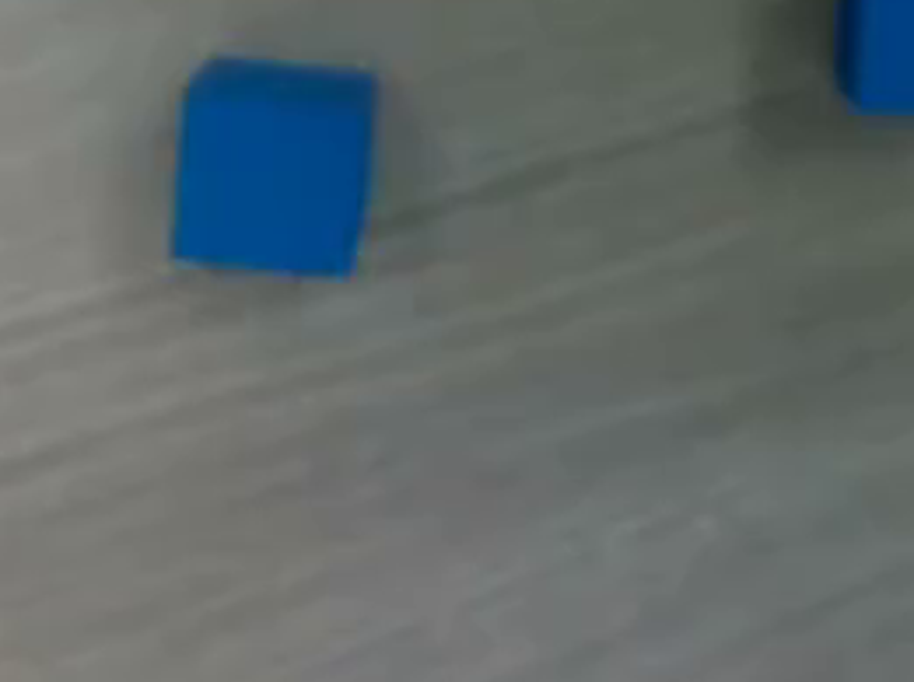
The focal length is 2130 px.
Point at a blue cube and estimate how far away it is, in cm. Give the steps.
Position in the image: (274, 152)
Opposite edges: (264, 272), (285, 63)
Apparent span = √((285 − 264)² + (272 − 63)²) = 210 px
Real span ≈ 3.2 cm
Distance from the camera = focal length × real span ÷ apparent span = 2130 × 3.2 ÷ 210 = 32.5 cm
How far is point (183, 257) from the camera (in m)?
0.302
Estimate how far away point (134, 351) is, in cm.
33.3
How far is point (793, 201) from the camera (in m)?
0.330
